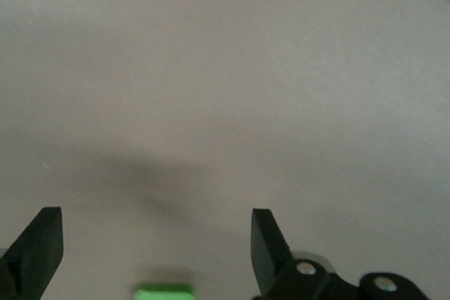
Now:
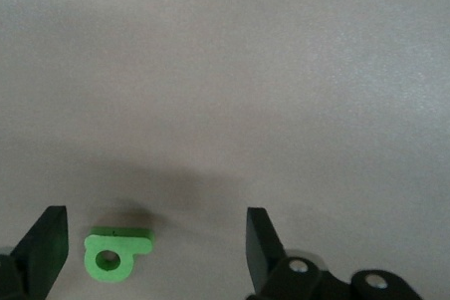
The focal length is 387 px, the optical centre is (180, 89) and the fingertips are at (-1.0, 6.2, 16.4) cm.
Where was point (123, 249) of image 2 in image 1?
out of view
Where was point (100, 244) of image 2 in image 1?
[146, 299]
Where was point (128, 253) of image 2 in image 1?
out of view
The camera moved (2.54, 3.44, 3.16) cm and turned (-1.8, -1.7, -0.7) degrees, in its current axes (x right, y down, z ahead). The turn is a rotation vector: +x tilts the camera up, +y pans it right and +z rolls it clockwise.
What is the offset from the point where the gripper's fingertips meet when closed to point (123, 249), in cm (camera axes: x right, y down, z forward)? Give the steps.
Match in image 1: out of view, so can't triangulate
Estimated depth ≈ 18.0 cm
Right of the camera = (x - centre x) * depth / focal length = (123 - 180) * 18.0 / 387 = -2.7 cm
Down from the camera = (y - centre y) * depth / focal length = (249 - 89) * 18.0 / 387 = 7.4 cm
Offset = (right, down, depth) - fingertips = (-2.7, 7.4, 18.0) - (-1.0, 6.2, 16.4) = (-1.7, 1.2, 1.6) cm
Would the fingertips close on that exact spot? maybe
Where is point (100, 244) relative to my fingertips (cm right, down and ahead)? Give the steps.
Match in image 1: (146, 299)
Lens distortion: small
Corrected for the turn = (146, 299) rotated by (1.8, 1.7, 0.7) degrees = (156, 283)
Parallax in x = 156 - 100 = 56 px
Pixels from centre = 156 - 180 = -24 px
Depth = (focal length * move right - pixels from centre * move ahead) / parallax = (387 * 2.54 - (-24) * 3.16) / 56 = (982.98 - (-75.84)) / 56 = 1058.82 / 56 = 18.9 cm
Right of the camera = (x - centre x) * depth / focal length = (100 - 180) * 18.9 / 387 = -3.9 cm
Down from the camera = (y - centre y) * depth / focal length = (244 - 89) * 18.9 / 387 = 7.6 cm
Offset = (right, down, depth) - fingertips = (-3.9, 7.6, 18.9) - (-1.0, 6.2, 16.4) = (-2.9, 1.4, 2.5) cm
Would the fingertips close on that exact spot? no
